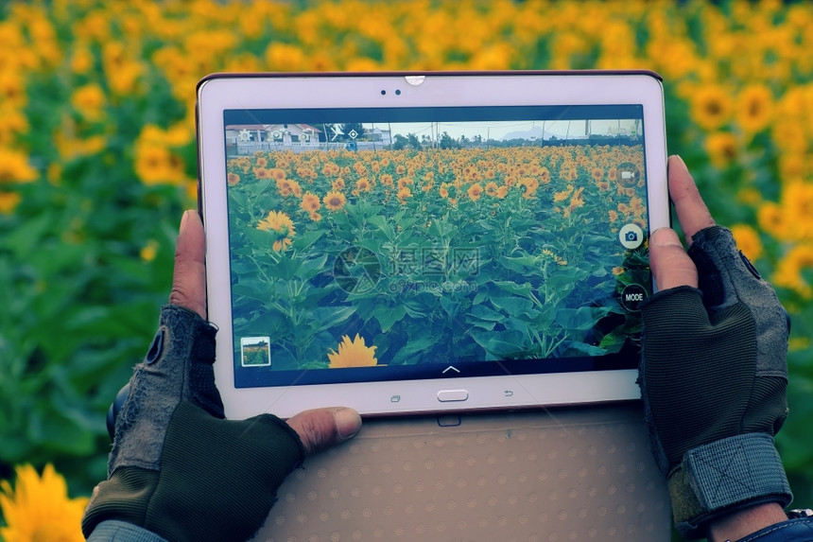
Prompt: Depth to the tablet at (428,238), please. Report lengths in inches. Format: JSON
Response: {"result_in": 24.1}

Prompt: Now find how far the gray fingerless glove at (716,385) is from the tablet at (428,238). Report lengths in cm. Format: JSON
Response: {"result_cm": 16.6}

